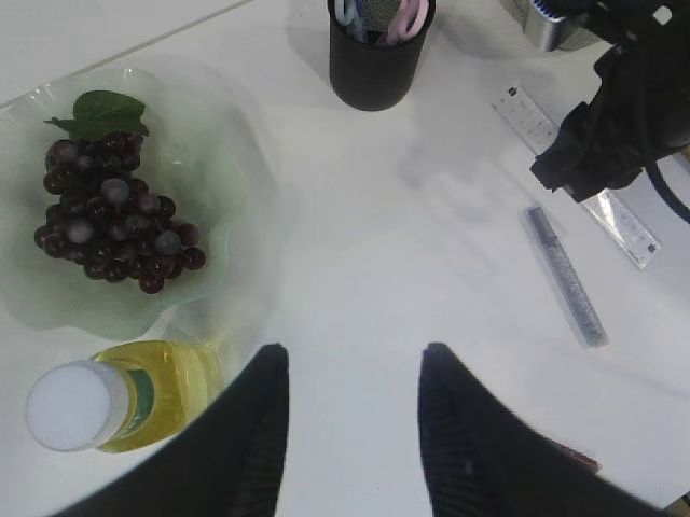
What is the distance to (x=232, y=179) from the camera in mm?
433

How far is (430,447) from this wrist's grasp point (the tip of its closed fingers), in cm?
2.2

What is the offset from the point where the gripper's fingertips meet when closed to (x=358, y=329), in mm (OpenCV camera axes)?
(9, 44, 335)

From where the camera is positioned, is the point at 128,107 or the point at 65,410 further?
the point at 128,107

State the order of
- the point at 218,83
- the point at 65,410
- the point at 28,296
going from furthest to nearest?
the point at 218,83 → the point at 28,296 → the point at 65,410

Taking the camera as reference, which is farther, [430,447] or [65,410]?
[65,410]

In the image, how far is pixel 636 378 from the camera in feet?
1.487

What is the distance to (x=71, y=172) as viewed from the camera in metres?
0.420

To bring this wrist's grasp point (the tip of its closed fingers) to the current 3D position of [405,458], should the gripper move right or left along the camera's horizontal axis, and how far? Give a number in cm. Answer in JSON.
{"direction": "right", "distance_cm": 4.7}

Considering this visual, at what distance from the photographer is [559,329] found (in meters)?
0.461

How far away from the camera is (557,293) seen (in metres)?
0.468

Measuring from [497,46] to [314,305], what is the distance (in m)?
0.309

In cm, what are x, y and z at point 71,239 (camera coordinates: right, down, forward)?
(-19.7, -0.1, 38.5)

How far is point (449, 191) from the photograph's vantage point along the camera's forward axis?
0.486 metres

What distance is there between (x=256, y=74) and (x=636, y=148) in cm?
33.7

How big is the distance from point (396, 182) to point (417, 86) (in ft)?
0.327

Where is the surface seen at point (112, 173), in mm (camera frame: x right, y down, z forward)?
(-188, -54, 431)

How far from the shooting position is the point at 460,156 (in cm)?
49.4

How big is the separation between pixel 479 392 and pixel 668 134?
26.8 cm

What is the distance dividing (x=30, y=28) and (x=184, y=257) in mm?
290

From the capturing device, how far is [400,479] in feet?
1.410

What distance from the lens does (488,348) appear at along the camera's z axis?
45.5 centimetres

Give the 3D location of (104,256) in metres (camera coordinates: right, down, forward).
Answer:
(-0.179, 0.012, 0.395)

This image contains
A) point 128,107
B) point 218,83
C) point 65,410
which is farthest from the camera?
point 218,83

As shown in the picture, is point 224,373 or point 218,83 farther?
point 218,83

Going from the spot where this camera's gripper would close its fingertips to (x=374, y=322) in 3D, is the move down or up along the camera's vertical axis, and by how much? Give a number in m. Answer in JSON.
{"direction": "down", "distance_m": 0.039}

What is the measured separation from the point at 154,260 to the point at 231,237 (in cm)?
8.5
